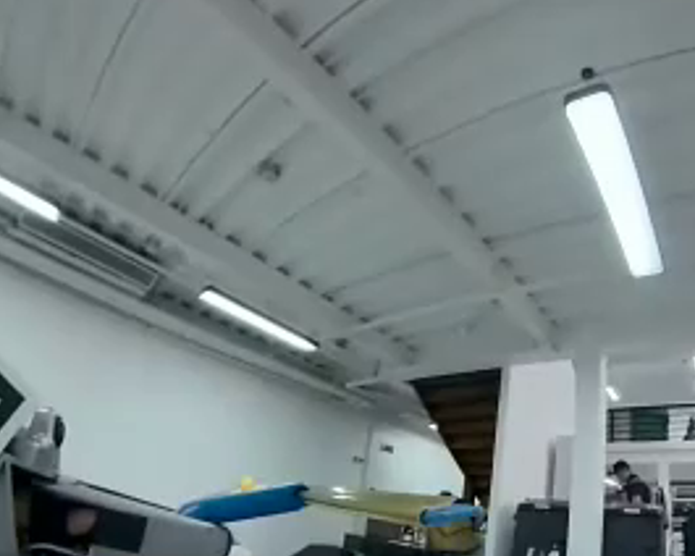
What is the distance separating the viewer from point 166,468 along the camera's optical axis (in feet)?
14.501

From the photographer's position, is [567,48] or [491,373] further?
[491,373]

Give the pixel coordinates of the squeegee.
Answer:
(200, 510)

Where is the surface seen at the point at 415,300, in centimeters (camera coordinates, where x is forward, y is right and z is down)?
(387.5, 64.8, 20.3)

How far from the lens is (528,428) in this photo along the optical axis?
392.8 centimetres

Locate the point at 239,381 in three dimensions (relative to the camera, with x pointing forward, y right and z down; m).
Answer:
(5.389, -1.483, 1.322)

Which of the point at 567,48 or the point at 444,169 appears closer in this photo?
the point at 567,48

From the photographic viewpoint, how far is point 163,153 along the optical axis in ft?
9.792

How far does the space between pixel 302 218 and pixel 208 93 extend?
3.806ft

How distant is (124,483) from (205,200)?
321.0 cm

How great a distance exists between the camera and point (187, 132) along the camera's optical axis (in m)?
2.771

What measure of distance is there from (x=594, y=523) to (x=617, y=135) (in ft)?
9.307

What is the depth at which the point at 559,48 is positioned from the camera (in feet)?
5.372

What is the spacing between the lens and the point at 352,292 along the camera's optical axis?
4.062 meters

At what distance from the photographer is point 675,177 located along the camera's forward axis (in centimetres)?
184.4

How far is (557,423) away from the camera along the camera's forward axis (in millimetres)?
4416

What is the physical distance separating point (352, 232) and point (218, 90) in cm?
137.9

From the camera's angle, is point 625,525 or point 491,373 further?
point 491,373
